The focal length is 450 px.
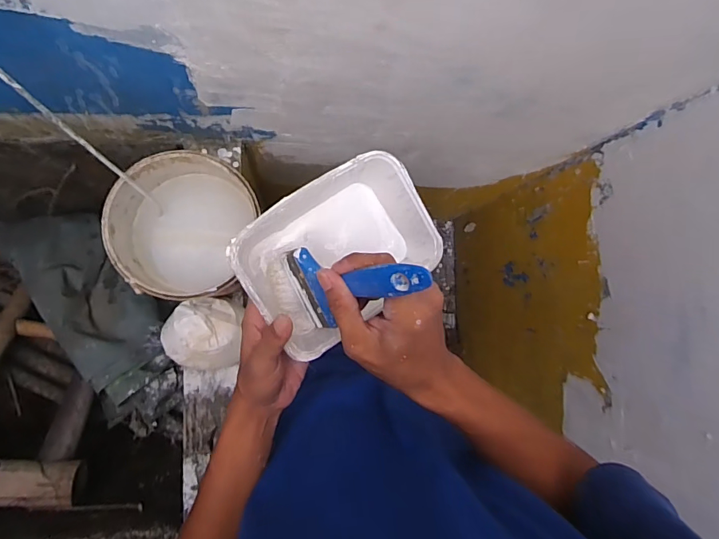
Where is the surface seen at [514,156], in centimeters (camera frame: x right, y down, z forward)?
(31.0, -22.6, 89.7)

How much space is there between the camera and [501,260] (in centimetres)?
120.3

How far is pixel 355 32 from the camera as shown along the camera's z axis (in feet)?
1.452

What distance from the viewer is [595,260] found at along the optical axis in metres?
0.822

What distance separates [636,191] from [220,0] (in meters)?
0.665

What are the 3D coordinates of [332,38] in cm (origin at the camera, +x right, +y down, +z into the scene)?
(-2.7, -23.5, 45.4)

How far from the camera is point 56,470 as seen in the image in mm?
777

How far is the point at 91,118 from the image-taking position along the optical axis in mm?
648

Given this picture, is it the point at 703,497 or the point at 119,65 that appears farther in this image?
the point at 703,497

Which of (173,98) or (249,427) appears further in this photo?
(173,98)

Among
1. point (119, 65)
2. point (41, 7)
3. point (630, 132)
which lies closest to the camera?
point (41, 7)

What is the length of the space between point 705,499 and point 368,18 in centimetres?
74.7

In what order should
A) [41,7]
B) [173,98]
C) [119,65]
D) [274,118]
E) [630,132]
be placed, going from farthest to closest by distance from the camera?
1. [630,132]
2. [274,118]
3. [173,98]
4. [119,65]
5. [41,7]

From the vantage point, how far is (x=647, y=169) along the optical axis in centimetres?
69.7

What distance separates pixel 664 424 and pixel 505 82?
546 mm

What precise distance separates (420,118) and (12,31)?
0.513m

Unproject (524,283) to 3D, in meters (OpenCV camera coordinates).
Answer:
(0.396, 0.034, 1.075)

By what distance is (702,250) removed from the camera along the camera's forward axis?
1.999 ft

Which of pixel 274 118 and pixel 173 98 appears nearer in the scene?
pixel 173 98

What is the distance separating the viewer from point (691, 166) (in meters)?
0.621

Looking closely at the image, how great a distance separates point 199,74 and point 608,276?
2.365ft

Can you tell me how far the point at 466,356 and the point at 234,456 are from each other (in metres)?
1.157

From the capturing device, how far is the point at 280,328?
1.136ft
